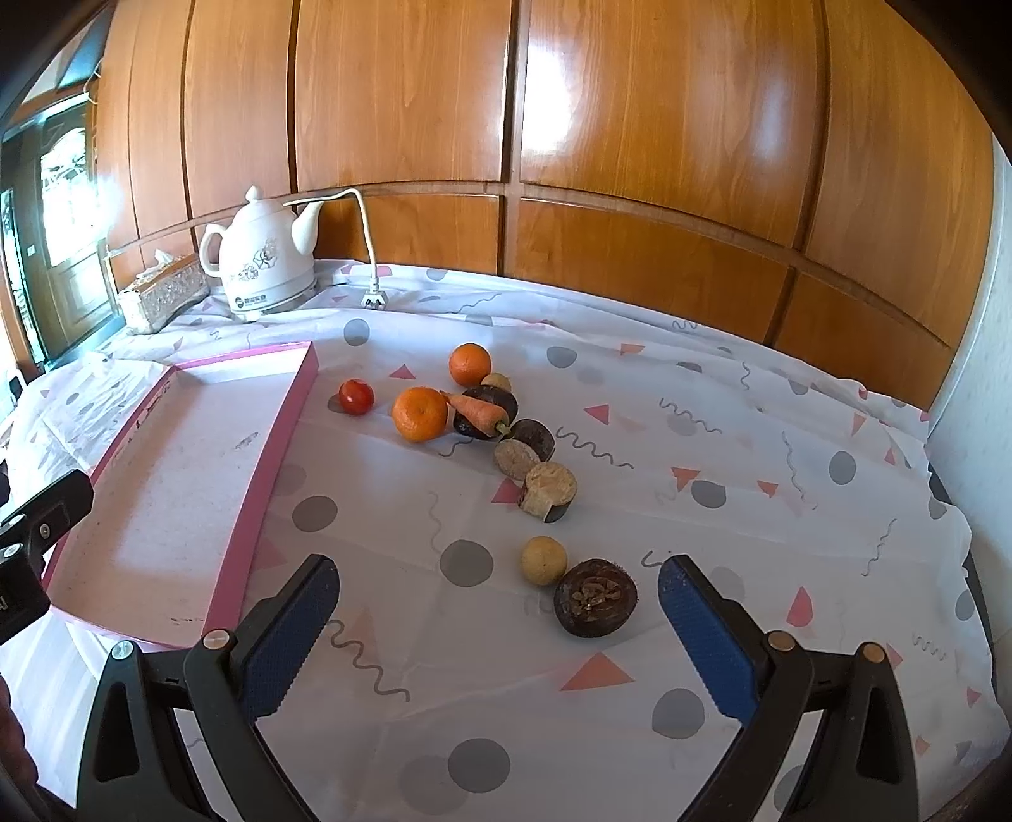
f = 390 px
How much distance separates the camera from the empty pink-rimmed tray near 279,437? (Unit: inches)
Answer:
Maybe 10.0 in.
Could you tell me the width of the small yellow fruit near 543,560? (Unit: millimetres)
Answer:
Probably around 27 mm.
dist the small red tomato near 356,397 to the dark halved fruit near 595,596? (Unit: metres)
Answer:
roughly 0.231 m
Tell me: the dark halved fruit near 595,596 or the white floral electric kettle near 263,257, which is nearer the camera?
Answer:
The dark halved fruit is the nearer one.
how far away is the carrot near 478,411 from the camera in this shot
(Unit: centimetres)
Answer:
It's roughly 26.7 cm from the lens.
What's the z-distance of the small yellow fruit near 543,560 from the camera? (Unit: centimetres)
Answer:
I'd estimate 20.2 cm.
